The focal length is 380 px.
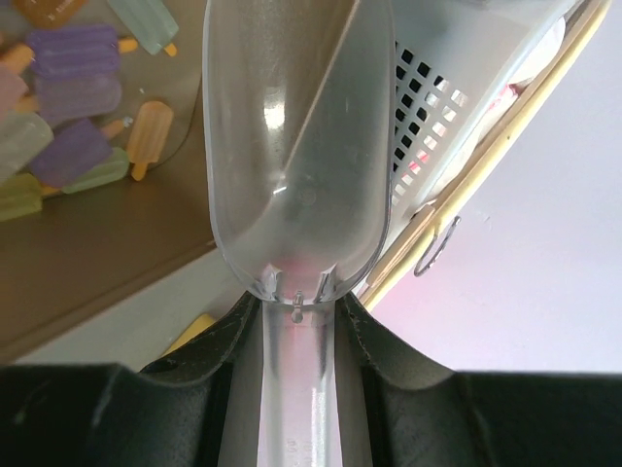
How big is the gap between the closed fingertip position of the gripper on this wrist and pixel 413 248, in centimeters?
22.2

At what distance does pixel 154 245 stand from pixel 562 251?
1.610 feet

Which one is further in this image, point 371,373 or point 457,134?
point 457,134

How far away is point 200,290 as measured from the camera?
338 mm

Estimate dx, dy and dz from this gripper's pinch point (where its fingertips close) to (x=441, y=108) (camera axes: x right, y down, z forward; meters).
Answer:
(0.079, -0.094, 0.069)

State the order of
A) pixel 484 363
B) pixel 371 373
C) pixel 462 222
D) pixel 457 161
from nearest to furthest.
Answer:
1. pixel 371 373
2. pixel 457 161
3. pixel 462 222
4. pixel 484 363

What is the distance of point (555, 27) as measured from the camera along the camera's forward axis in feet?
0.823

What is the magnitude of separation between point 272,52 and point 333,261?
0.236ft

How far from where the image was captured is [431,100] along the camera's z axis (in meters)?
0.223

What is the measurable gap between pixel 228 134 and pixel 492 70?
14.0 cm

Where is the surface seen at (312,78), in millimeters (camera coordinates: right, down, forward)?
(1, -53, 126)

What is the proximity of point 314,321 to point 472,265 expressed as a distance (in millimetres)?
498

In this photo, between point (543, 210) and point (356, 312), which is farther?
point (543, 210)

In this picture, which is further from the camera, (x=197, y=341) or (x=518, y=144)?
(x=518, y=144)

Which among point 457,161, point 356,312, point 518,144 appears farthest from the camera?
point 518,144

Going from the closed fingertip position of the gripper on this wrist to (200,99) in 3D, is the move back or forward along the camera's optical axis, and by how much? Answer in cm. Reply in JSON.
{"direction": "forward", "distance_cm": 2.8}

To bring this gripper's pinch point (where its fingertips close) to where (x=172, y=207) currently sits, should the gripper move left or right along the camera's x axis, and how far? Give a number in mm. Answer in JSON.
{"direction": "left", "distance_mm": 56}

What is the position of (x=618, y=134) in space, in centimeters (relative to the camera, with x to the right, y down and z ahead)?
(30.7, -10.2, 37.5)

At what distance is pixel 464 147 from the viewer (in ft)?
0.950

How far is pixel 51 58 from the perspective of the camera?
11.2cm

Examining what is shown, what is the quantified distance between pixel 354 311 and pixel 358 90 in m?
0.073

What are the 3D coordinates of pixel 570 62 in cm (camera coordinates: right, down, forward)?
(20.2, -13.6, 29.4)

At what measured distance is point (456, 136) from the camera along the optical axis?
216mm

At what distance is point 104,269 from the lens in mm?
132

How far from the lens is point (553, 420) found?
32mm

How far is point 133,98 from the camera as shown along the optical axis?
5.80 inches

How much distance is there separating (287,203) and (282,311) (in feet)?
0.120
